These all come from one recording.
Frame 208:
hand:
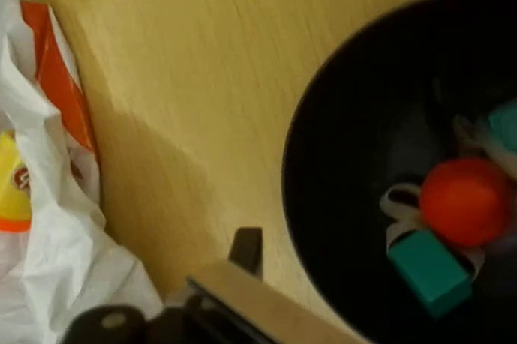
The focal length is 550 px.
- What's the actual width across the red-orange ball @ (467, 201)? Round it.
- Approximately 5 cm.
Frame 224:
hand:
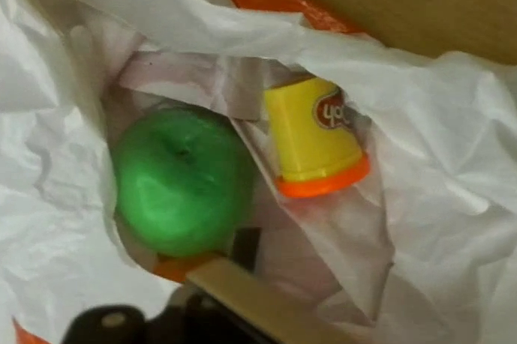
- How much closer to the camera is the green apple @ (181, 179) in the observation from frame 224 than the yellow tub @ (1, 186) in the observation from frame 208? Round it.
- 7 cm.
